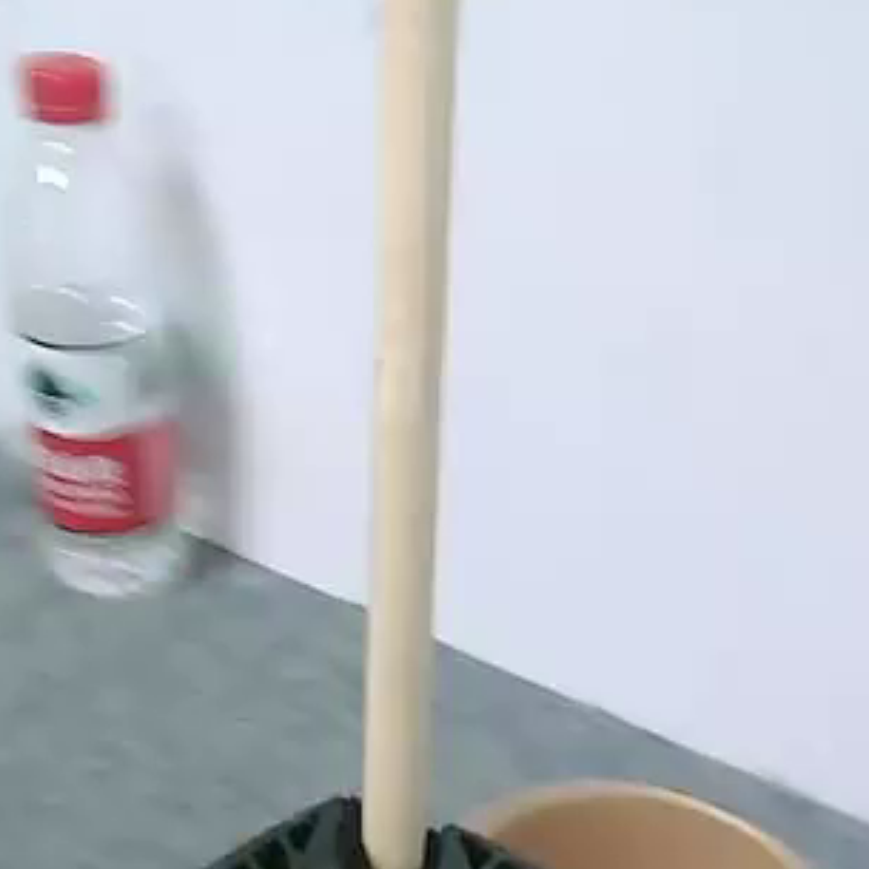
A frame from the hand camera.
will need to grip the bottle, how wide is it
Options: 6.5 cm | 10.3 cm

6.5 cm

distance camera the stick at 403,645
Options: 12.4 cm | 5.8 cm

12.4 cm

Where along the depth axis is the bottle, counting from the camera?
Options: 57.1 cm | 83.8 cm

57.1 cm

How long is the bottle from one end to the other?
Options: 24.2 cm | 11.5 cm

24.2 cm

